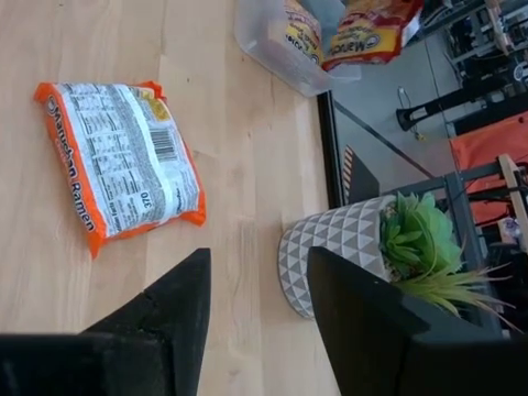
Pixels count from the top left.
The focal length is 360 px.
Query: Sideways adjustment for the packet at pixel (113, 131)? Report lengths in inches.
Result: Left by 3.8 inches.
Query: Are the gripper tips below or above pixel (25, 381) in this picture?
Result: Above.
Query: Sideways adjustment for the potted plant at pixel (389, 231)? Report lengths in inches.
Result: Right by 5.8 inches.
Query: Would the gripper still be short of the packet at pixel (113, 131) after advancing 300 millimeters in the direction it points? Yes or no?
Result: No.
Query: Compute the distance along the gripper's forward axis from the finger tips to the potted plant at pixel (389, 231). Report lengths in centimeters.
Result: 21.2 centimeters.
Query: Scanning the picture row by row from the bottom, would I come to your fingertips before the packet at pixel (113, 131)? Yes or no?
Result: Yes.
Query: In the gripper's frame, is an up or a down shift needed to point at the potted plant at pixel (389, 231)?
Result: Down.
